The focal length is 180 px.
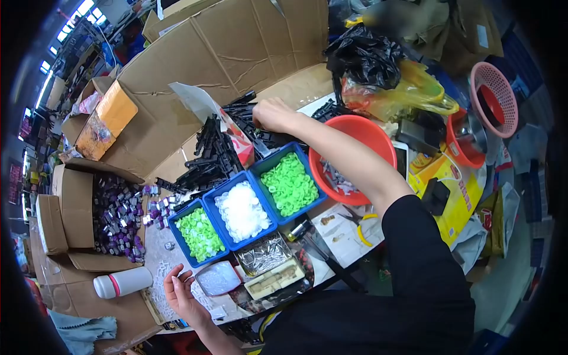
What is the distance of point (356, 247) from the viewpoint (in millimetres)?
374

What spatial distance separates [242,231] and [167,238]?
25.8 cm

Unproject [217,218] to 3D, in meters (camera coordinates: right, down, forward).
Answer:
(-0.146, 0.101, 0.377)

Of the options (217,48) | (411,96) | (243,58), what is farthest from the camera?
(243,58)

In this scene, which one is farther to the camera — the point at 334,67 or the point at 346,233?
the point at 334,67

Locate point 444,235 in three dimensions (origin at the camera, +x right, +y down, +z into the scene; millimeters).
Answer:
(459, 178, 339)

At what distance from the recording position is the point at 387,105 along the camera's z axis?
12.62 inches

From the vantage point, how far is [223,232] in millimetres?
366

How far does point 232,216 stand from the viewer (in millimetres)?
389

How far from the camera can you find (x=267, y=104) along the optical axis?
0.35 m

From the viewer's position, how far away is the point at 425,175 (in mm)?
375

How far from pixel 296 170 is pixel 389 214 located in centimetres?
22.3

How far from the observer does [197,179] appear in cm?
42.4

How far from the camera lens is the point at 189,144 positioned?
47.8cm

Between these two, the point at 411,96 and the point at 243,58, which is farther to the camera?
the point at 243,58

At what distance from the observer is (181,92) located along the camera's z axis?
0.34 metres

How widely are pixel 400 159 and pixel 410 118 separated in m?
0.16

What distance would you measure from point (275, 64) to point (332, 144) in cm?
31.9

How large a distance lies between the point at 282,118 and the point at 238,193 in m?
0.19

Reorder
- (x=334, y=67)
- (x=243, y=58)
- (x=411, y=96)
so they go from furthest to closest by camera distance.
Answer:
(x=334, y=67), (x=243, y=58), (x=411, y=96)

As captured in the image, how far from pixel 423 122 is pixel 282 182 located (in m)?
0.42

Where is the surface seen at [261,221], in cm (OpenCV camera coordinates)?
(-4.5, 10.2, 37.6)
